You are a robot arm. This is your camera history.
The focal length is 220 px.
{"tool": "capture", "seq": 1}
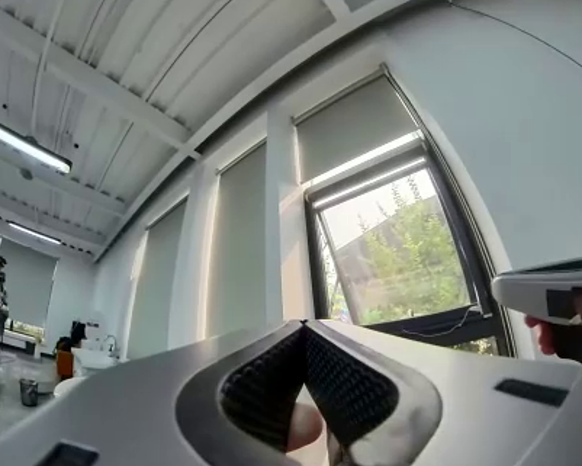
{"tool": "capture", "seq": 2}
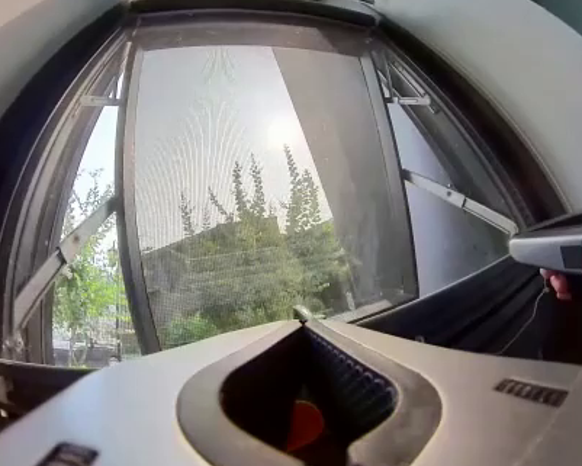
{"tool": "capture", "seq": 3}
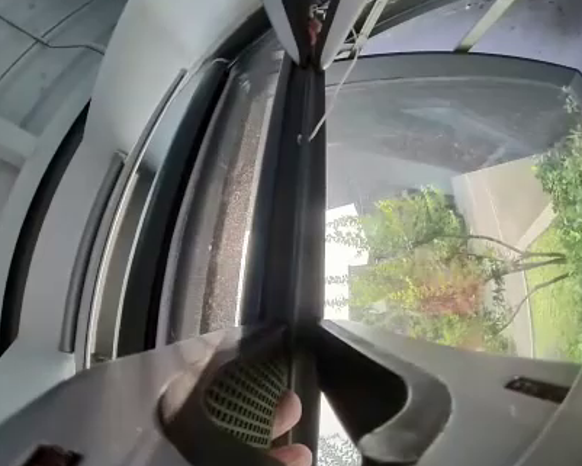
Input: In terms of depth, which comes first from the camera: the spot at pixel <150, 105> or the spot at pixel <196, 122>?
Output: The spot at pixel <196, 122> is closer to the camera.
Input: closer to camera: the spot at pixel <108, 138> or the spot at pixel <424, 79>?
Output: Should be the spot at pixel <424, 79>.
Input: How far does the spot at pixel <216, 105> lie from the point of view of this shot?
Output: Around 318 mm.
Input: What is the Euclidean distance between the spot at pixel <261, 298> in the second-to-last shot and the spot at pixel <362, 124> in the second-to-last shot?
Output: Estimated: 530 mm.
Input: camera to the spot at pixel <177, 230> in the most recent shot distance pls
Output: Estimated at 241 mm.
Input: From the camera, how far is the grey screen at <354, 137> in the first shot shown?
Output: The camera is 1094 mm from the grey screen at <354, 137> in the first shot shown.
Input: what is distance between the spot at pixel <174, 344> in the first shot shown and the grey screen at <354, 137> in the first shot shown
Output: Roughly 1714 mm in a straight line.
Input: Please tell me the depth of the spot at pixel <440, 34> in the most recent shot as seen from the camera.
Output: Looks like 261 mm.
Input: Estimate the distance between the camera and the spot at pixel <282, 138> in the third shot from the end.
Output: Maybe 1231 mm.
